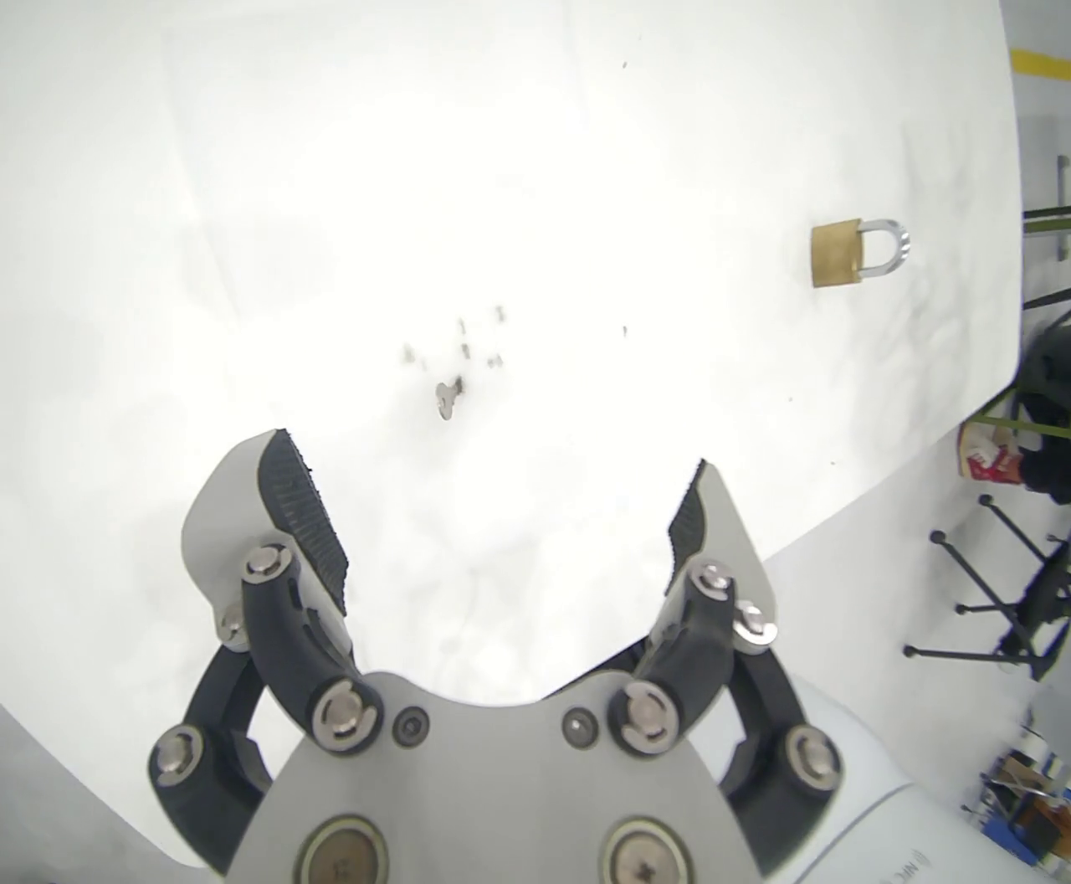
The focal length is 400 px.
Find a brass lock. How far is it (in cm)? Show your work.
Location: (834, 244)
Edge pixels: (856, 219), (863, 278)
Apparent size = √((863 - 856)² + (278 - 219)²) = 59 px
True size ≈ 4.1 cm
Depth = focal length × true size / apparent size = 400 × 4.1 / 59 = 27.8 cm
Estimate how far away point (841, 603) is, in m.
1.536
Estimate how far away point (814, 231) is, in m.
0.288
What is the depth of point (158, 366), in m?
0.178
